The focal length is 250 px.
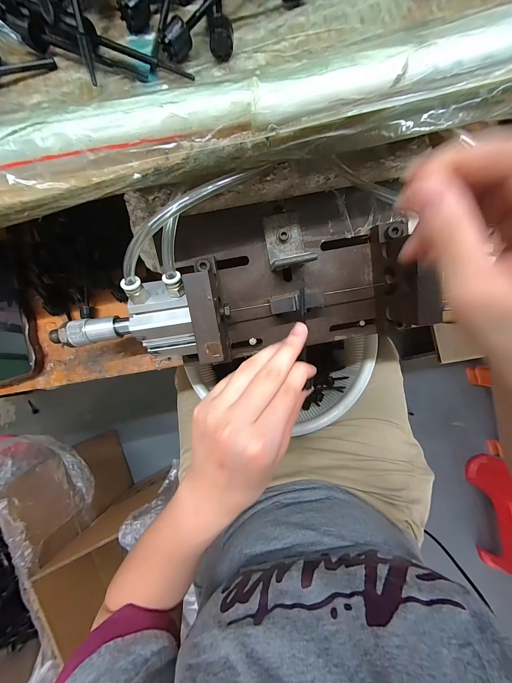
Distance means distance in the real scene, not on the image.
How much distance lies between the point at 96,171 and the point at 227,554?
39.6 cm

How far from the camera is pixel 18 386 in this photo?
0.962 ft

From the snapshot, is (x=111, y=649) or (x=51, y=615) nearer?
(x=111, y=649)

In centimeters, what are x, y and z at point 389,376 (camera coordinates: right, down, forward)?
(25.6, 6.8, 48.7)

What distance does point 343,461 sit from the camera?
0.411m

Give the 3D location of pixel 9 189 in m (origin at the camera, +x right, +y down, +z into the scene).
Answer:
(-0.152, -0.094, 0.156)

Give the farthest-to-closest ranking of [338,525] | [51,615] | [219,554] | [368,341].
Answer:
[51,615] > [368,341] > [219,554] > [338,525]

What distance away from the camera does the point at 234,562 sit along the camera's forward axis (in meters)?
0.288

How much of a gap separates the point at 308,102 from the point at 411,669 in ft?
1.125

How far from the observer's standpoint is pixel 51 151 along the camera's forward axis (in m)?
0.148

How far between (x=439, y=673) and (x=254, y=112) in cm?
34.9

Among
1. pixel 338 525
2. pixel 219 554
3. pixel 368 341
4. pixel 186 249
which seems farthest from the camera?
pixel 368 341

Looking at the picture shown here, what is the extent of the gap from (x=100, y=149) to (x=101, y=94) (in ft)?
0.168

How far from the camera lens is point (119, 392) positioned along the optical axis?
1146 millimetres

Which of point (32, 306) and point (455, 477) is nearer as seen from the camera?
point (32, 306)

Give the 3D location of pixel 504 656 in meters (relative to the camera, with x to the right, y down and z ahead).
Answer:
(0.150, 0.190, 0.152)

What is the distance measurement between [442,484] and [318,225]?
125.7 centimetres

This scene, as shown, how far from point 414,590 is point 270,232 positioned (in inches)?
12.61

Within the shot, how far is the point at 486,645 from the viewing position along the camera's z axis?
6.29 inches

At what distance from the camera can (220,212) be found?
25.7 centimetres

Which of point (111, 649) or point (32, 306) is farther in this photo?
point (32, 306)

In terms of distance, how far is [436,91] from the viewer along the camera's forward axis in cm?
15.3

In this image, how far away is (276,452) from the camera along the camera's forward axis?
0.160 meters
